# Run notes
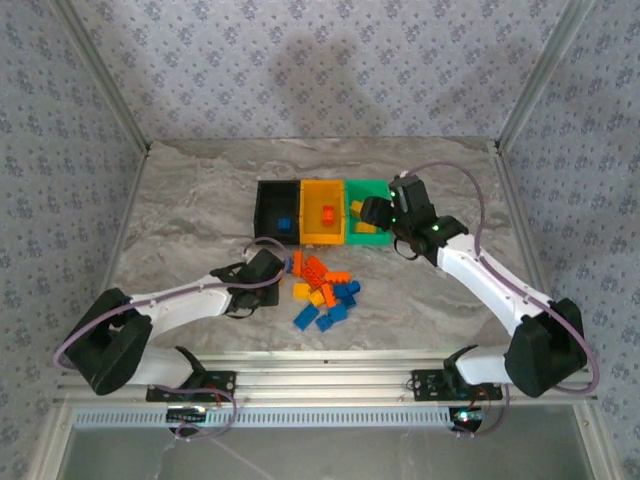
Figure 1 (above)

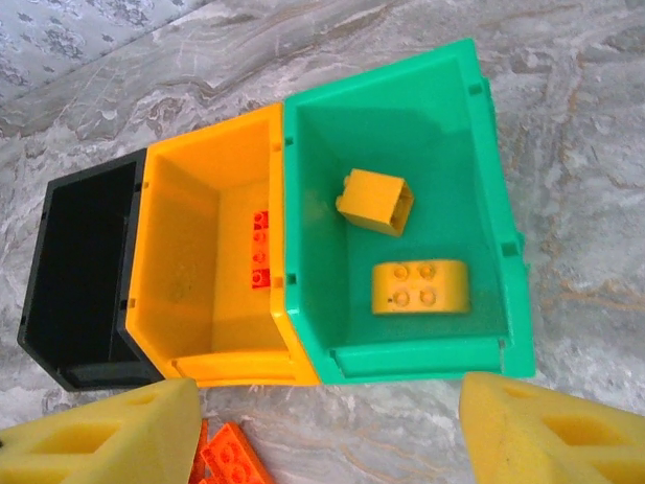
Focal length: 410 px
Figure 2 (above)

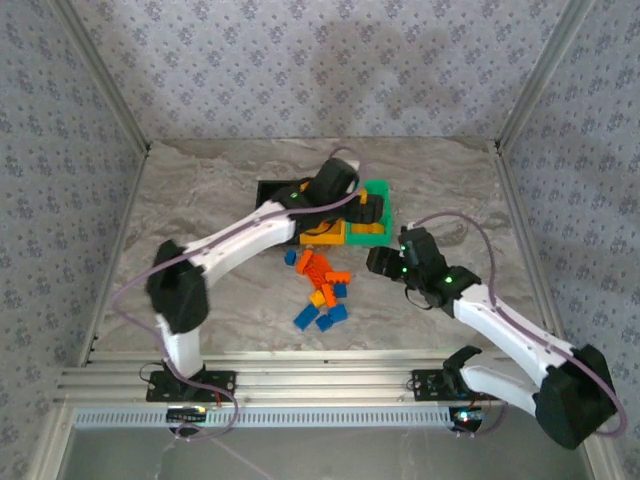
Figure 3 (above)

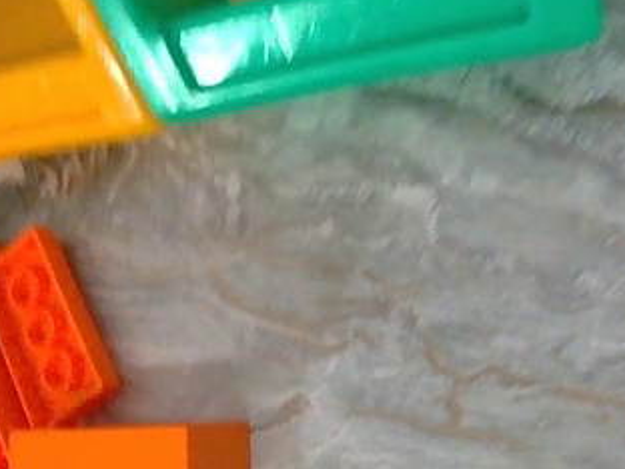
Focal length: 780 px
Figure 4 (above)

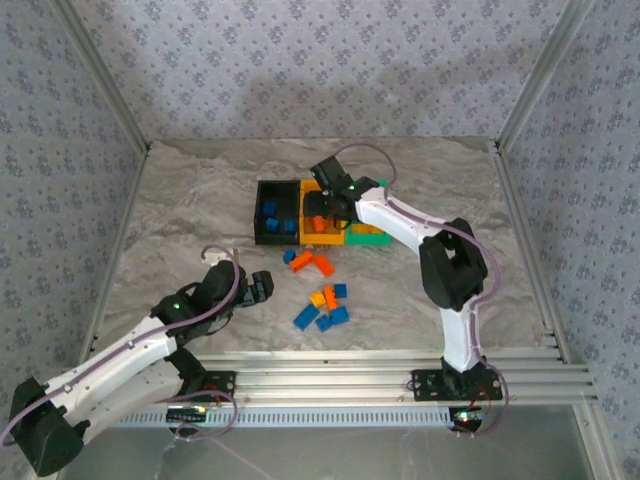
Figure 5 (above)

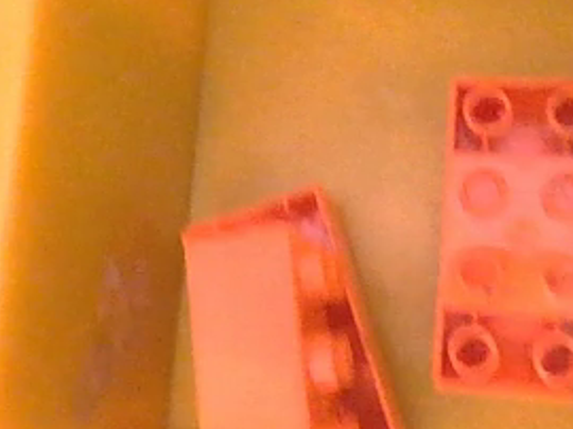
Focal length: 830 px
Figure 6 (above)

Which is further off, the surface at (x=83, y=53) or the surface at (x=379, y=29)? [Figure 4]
surface at (x=83, y=53)
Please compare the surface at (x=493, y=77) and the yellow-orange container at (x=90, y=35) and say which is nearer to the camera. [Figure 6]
yellow-orange container at (x=90, y=35)
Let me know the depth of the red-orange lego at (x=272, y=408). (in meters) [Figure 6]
0.139
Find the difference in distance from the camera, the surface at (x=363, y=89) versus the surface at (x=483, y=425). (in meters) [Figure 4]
0.032
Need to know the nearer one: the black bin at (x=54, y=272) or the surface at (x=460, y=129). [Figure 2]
surface at (x=460, y=129)
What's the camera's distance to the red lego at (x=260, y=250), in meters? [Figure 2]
0.312
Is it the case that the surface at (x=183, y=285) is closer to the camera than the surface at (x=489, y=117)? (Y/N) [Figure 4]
N
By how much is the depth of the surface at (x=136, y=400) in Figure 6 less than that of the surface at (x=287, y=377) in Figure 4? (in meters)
0.046
